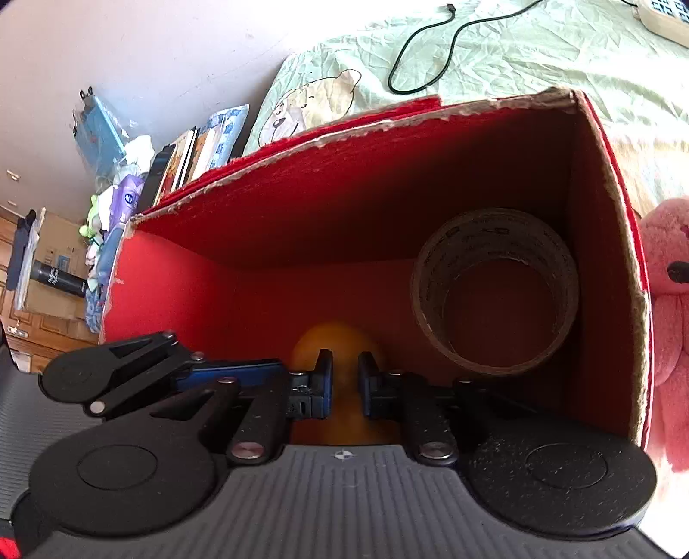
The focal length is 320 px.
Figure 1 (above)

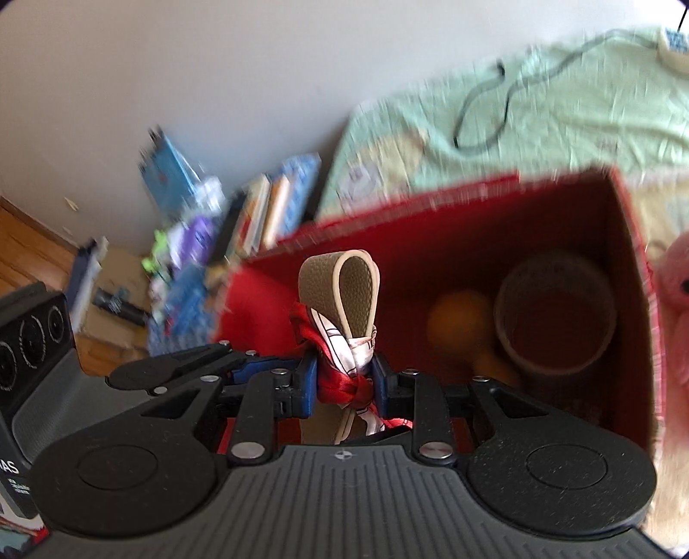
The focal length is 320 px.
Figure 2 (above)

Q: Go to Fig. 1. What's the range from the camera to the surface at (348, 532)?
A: About 3.8 centimetres.
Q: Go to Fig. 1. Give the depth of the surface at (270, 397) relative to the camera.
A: Estimated at 7.7 centimetres.
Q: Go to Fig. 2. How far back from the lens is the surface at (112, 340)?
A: 77.6 centimetres or so.
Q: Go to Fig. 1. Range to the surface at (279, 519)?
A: Approximately 3.9 centimetres.
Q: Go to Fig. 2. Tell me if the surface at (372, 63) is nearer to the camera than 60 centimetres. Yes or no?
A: Yes
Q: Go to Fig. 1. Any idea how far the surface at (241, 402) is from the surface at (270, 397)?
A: ~0.8 centimetres
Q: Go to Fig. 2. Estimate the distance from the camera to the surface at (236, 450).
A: 5.5 centimetres or so.
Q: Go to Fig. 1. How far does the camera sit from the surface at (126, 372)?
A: The surface at (126, 372) sits about 12.2 centimetres away.
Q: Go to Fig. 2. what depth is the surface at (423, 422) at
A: The camera is 6.6 centimetres from the surface at (423, 422).
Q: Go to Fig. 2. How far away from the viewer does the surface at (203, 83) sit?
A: Roughly 45.9 centimetres from the viewpoint.
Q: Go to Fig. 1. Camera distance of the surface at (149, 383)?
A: Maybe 12.1 centimetres.
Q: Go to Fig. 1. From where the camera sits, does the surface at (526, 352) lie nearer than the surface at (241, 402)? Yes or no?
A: No
